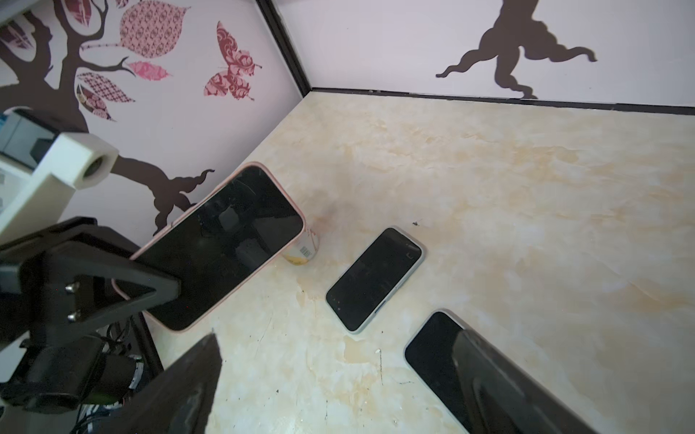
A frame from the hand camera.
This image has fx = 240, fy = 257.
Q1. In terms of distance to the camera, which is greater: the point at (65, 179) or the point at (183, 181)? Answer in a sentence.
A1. My answer is the point at (183, 181).

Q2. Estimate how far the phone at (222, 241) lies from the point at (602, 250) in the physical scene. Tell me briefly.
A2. About 0.407 meters.

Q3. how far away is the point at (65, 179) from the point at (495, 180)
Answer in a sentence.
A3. I get 0.478 meters.

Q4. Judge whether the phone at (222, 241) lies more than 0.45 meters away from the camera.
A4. No.

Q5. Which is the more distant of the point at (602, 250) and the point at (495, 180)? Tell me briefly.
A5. Looks like the point at (495, 180).

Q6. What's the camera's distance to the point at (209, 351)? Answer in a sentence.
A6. It's about 0.087 meters away.

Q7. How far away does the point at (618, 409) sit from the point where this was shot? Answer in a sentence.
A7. The point at (618, 409) sits about 0.211 meters away.

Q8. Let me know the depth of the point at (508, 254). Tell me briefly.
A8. About 0.311 meters from the camera.

